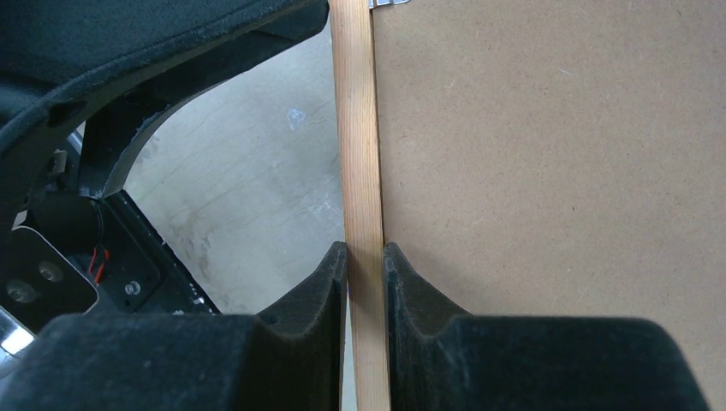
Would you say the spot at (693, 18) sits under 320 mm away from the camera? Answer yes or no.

yes

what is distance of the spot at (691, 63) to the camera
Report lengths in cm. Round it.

16 cm

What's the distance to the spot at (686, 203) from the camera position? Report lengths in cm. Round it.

17 cm

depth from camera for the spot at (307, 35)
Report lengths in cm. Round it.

15 cm

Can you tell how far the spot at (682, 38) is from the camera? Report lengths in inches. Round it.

6 in

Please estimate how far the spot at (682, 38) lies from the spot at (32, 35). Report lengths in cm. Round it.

22 cm

